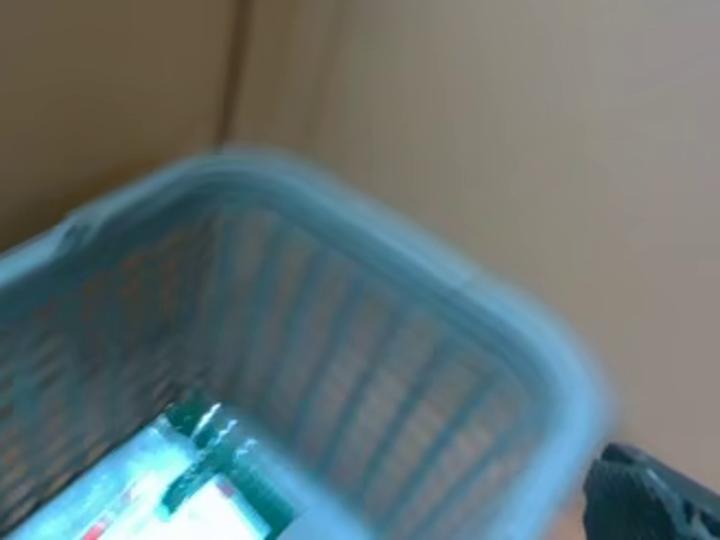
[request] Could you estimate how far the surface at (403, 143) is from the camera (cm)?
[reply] The camera is 64.1 cm from the surface at (403, 143).
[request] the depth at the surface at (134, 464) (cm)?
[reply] I'd say 55.2 cm.
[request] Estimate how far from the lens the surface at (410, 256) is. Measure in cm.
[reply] 46.1 cm.
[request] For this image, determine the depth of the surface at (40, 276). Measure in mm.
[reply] Its depth is about 376 mm.
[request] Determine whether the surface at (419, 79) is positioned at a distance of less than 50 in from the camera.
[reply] yes
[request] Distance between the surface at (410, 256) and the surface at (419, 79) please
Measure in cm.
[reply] Roughly 20.6 cm.
